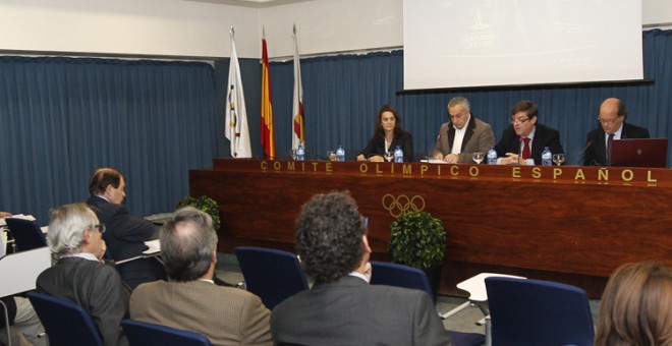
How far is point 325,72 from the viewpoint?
350 inches

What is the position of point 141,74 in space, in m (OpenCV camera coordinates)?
(-2.40, -1.21, 8.39)

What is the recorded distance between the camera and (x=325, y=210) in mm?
2145

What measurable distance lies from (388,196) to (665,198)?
2.03 meters

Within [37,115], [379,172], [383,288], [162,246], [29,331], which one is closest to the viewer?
[383,288]

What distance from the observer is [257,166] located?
6492mm

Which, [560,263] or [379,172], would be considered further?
[379,172]

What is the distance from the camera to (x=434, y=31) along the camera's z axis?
24.6 ft

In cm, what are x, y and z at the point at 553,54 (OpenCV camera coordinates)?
(216, -118, 679)

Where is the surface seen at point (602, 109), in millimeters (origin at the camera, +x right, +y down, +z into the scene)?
(2059, -492, 5281)

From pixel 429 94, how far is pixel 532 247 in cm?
349

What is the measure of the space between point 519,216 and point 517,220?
35 millimetres

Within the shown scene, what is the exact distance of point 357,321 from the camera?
1.97 metres

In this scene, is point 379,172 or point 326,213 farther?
point 379,172

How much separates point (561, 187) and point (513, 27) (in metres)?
2.83

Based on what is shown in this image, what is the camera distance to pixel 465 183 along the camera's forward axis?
16.6 ft

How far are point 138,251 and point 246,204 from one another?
182 cm

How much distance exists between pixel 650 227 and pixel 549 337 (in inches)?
72.0

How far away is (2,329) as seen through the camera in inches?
173

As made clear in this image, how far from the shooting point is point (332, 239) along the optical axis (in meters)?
2.11

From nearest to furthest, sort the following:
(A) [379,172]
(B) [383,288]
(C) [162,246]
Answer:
(B) [383,288], (C) [162,246], (A) [379,172]

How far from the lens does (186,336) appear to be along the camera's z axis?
2184mm

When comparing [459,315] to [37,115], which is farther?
[37,115]
